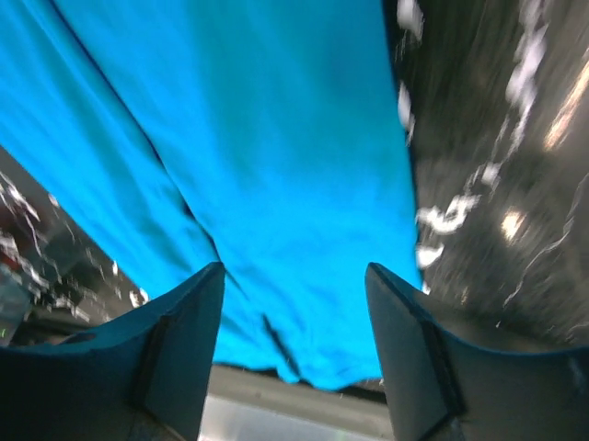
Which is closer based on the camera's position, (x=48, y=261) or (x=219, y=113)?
(x=219, y=113)

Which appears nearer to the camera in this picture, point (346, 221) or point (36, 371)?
point (36, 371)

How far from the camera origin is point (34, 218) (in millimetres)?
260

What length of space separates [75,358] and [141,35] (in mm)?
122

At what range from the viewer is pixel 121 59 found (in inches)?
5.53

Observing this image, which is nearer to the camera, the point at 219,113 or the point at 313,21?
the point at 313,21

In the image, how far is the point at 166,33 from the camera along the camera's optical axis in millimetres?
128

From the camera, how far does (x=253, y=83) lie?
0.442 ft

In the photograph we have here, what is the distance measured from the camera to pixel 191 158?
170mm

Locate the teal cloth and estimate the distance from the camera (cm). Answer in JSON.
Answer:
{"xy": [258, 156], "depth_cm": 16.1}

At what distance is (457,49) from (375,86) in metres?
0.028

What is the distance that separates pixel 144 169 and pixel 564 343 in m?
0.258

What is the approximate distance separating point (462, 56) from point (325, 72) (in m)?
0.044

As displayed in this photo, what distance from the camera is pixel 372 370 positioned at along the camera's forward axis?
0.290 meters

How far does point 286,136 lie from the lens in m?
0.150

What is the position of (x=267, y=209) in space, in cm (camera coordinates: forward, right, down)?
(18.3, -1.6, -0.7)

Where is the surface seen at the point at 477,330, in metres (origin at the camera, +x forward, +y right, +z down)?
(0.079, 0.040, 0.023)

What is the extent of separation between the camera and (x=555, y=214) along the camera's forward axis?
14.9 cm
